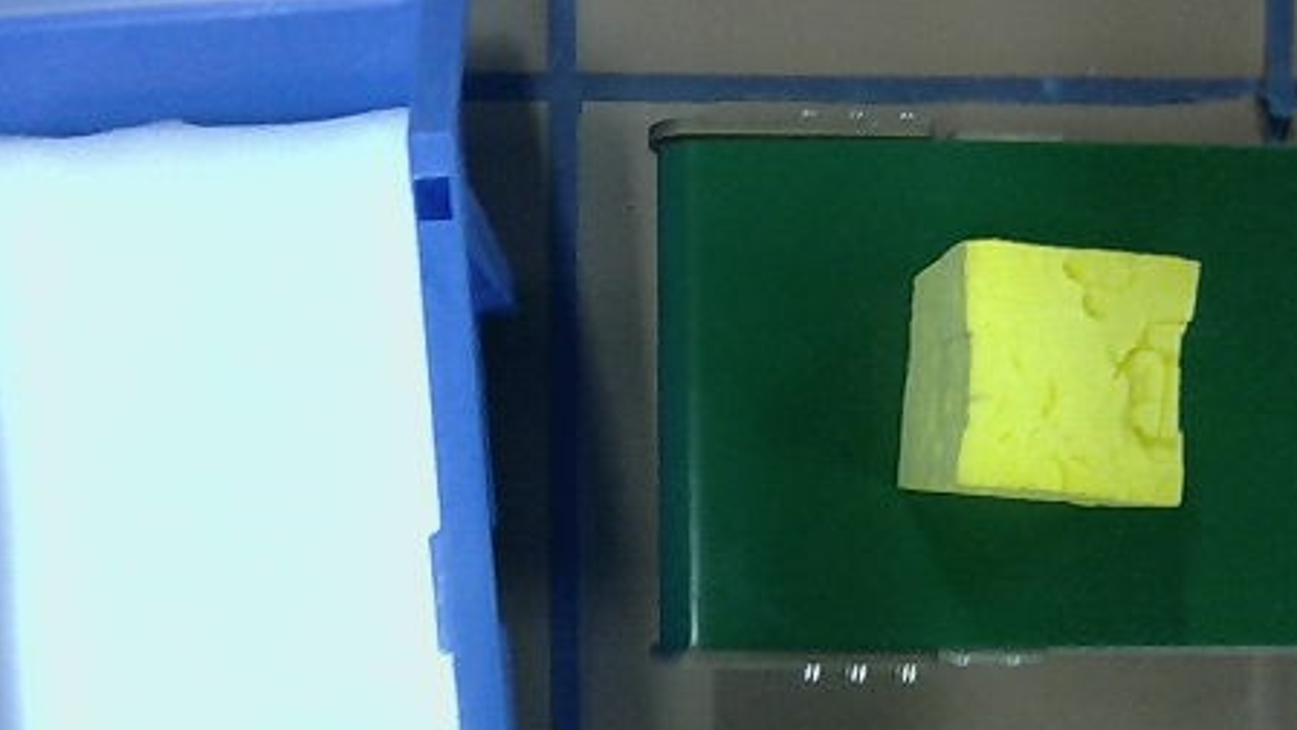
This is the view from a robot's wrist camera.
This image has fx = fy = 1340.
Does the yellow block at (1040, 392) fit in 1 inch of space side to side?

no

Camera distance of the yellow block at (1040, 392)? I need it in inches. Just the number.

13.4

